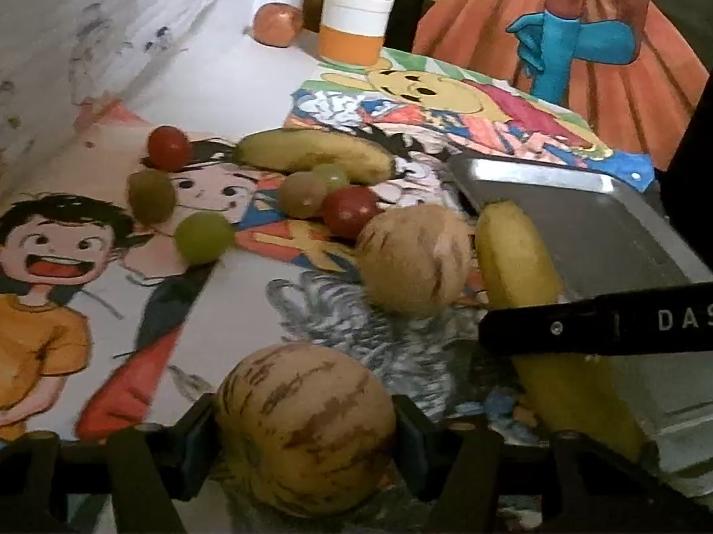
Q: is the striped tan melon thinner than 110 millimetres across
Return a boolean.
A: True
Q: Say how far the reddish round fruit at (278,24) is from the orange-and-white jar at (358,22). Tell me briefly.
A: Just about 105 millimetres.
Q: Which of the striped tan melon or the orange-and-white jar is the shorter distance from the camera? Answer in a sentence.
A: The striped tan melon is closest.
